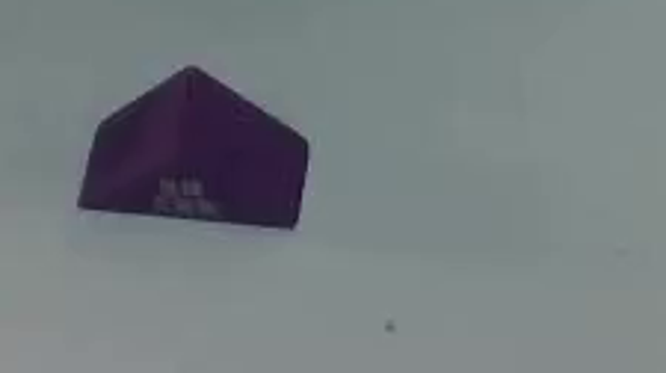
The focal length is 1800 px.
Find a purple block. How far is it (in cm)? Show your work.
Pixel: (187, 152)
Edges: (95, 134), (307, 155)
Size in pixels = sqrt((307 - 95)^2 + (155 - 134)^2) = 213 px
Real size ≈ 5.7 cm
Distance = focal length * real size / size in pixels = 1800 * 5.7 / 213 = 48.2 cm
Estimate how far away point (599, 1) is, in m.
0.51
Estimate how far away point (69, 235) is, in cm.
46.8
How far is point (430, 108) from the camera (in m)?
0.49
